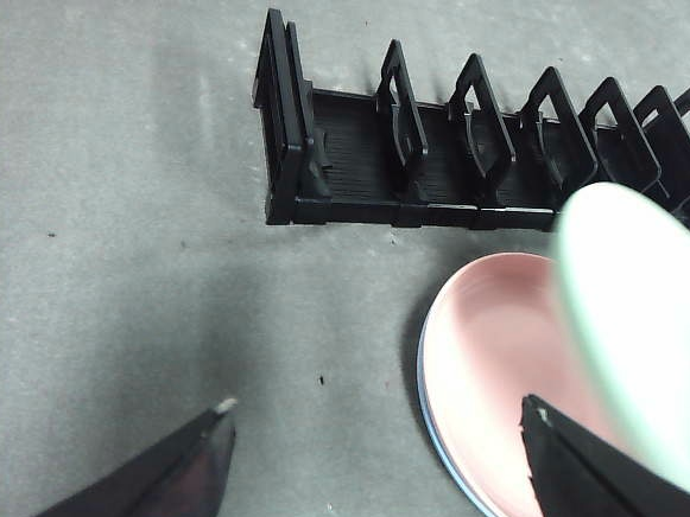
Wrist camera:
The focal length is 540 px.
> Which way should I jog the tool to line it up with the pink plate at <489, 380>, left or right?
Easy: right.
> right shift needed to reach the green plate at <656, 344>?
Yes
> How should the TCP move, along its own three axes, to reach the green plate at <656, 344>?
You'd move 14.9 cm to the right, 6.2 cm down and 15.9 cm forward.
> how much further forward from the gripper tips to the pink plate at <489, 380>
I'd say 21.9 cm.
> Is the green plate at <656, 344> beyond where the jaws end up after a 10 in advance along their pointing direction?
No
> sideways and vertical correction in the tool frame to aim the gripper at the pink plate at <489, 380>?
Aligning the claw with the pink plate at <489, 380> in the gripper frame takes 7.5 cm to the right and 12.0 cm down.
